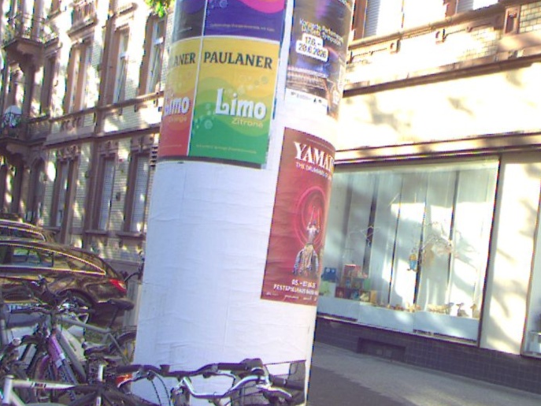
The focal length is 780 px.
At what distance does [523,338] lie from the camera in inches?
410

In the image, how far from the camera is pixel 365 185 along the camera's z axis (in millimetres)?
14438

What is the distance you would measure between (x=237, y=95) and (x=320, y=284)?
152 centimetres

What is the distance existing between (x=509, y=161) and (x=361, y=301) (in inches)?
147

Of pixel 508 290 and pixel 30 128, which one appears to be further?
pixel 30 128

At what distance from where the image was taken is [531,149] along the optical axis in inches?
418

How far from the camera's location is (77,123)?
2583 centimetres

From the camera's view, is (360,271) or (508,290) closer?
(508,290)

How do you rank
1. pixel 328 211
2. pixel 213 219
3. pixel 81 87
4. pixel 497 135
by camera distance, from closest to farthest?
pixel 213 219 → pixel 328 211 → pixel 497 135 → pixel 81 87

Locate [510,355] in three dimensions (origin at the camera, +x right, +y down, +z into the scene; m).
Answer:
(3.34, 2.03, 10.56)

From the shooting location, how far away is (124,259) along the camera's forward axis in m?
21.8

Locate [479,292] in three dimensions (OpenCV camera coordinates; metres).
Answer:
(3.23, 1.34, 11.86)

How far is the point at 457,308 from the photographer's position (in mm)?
12158

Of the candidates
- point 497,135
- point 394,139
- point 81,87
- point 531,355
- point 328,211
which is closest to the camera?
point 328,211

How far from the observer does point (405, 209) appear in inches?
532

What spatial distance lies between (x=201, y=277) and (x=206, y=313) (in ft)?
0.81

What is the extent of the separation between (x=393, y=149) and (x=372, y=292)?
8.09ft

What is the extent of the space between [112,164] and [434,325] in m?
14.4

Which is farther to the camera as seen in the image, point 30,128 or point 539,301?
point 30,128

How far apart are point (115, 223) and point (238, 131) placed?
17574mm

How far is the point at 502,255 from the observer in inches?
431

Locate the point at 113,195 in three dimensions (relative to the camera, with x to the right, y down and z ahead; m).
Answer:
(-4.60, -0.19, 23.05)

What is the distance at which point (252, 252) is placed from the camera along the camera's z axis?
18.2 ft
